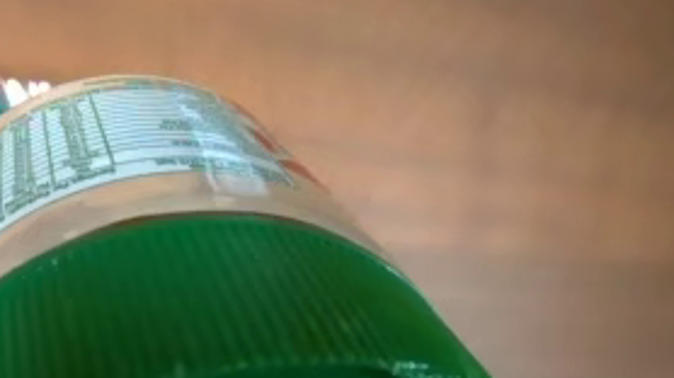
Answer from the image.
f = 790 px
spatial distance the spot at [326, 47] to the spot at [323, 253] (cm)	38.5
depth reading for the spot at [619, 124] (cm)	57.0
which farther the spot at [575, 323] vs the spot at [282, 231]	spot at [575, 323]
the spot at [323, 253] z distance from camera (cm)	7.5
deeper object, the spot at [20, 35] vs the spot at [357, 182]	spot at [357, 182]
